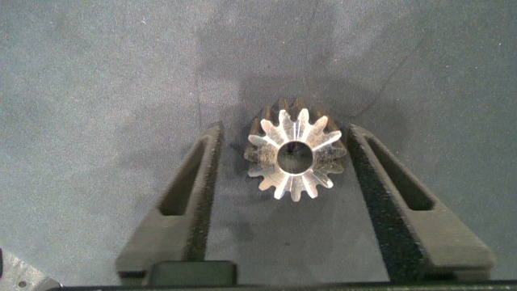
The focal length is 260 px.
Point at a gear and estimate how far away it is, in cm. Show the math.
Position in the image: (293, 153)
Endpoints: (259, 184), (329, 119)
Apparent span = √((329 − 259)² + (184 − 119)²) = 96 px
True span ≈ 4.0 cm
Depth = focal length × true span / apparent span = 260 × 4.0 / 96 = 10.8 cm
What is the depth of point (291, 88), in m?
0.121
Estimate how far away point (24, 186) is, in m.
0.151
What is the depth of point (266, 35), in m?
0.113
